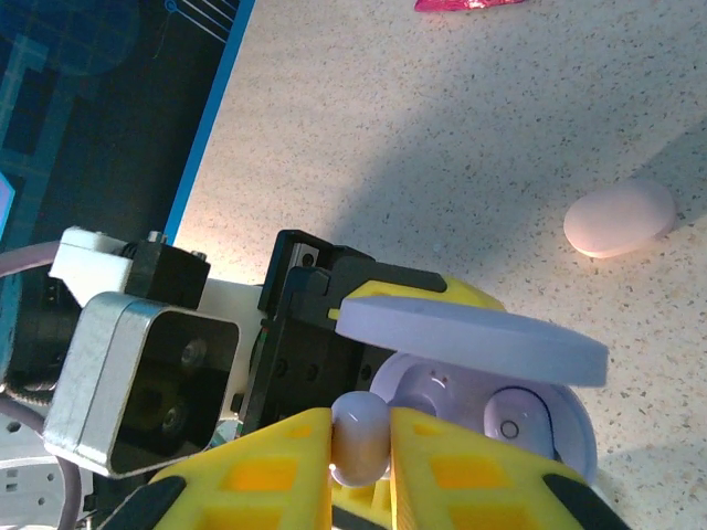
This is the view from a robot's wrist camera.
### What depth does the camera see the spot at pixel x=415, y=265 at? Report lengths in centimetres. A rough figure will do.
38 centimetres

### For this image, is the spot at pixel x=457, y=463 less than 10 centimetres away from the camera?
Yes

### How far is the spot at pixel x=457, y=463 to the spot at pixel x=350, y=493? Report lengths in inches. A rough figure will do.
3 inches

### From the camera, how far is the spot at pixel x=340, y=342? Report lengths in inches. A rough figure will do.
7 inches

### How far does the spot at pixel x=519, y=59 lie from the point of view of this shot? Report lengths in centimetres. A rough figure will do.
35 centimetres

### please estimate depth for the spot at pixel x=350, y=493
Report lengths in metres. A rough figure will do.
0.13 metres

